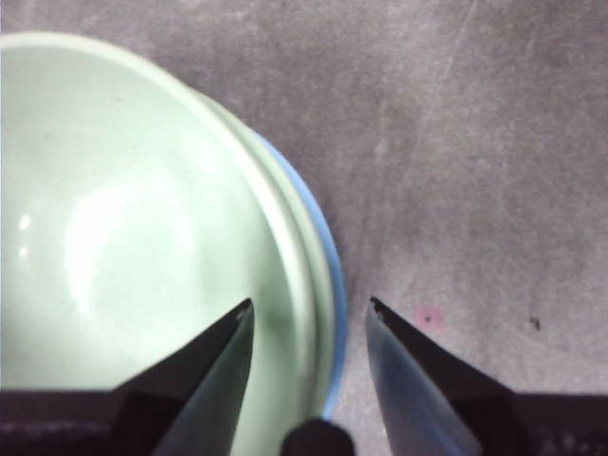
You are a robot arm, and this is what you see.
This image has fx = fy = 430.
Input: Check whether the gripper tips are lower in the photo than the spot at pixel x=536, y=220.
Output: Yes
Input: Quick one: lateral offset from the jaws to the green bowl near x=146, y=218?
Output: Left: 2.4 inches
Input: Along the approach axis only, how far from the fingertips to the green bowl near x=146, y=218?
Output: 1.3 inches
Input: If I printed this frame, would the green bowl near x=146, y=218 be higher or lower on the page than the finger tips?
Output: Higher
